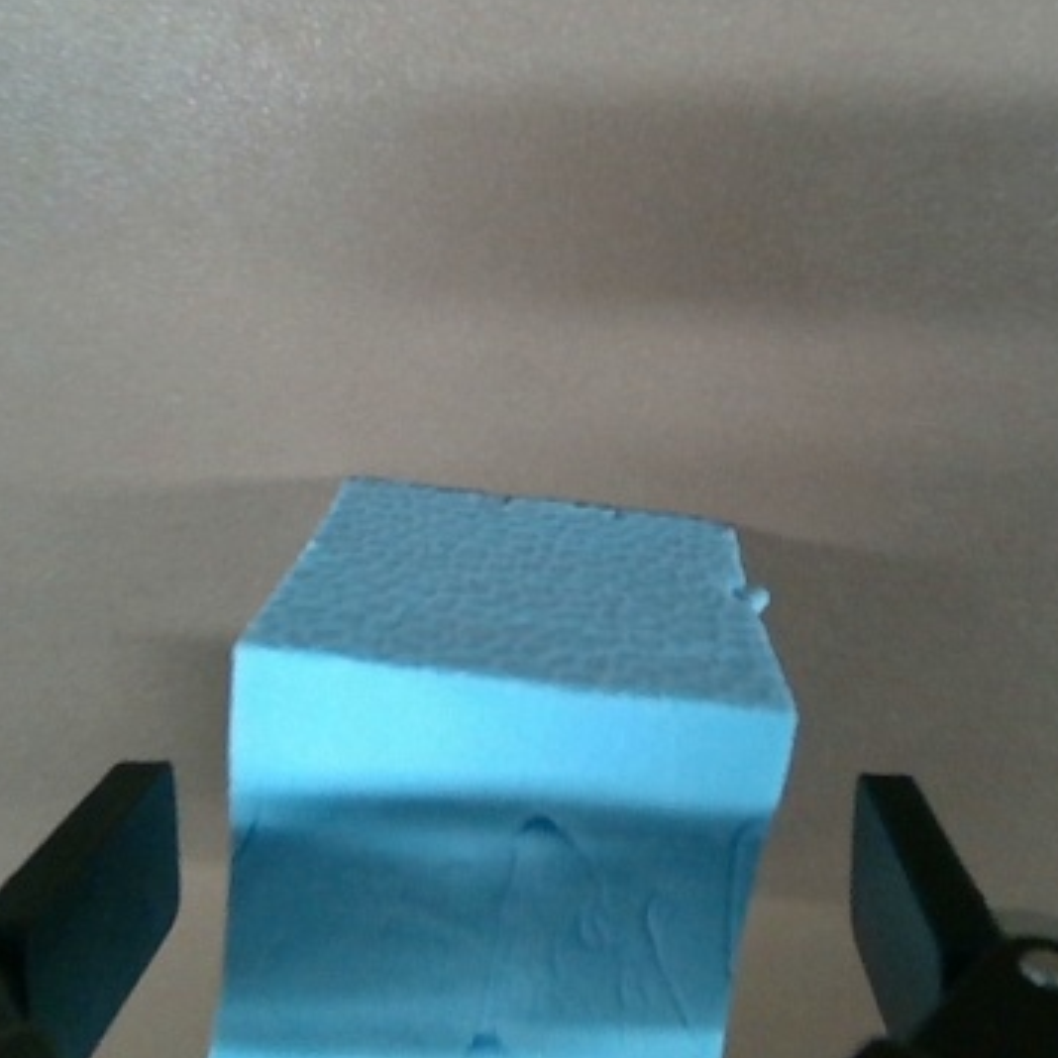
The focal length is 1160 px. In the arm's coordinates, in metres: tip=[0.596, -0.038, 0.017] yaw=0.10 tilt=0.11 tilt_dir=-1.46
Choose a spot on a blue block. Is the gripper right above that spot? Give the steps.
Blue block: at (503, 869)
Where the gripper would land: (516, 840)
Error right in the picture ≈ 0.001 m
Error up in the picture ≈ 0.019 m (as if seen from straight overhead; perspective puts the point's pixel below the landing spot)
Picture right, in the arm's axes = (cos(yaw), sin(yaw)) = (cos(0.10), sin(0.10)) = (0.995, 0.100)
Picture up, in the arm's axes = (-sin(yaw), cos(yaw)) = (-0.100, 0.995)
Move = error right × picture right + error up × picture up = 0.001 × (0.995, 0.100) + 0.019 × (-0.100, 0.995) = (-0.001, 0.019) m
Goal = tip + move = (0.596, -0.038) + (-0.001, 0.019) = (0.595, -0.019) m
Distance to move = √((-0.001)² + 0.019²) = 0.019 m
Lined up (within 0.02 m)? 0.019 < 0.02, so yes
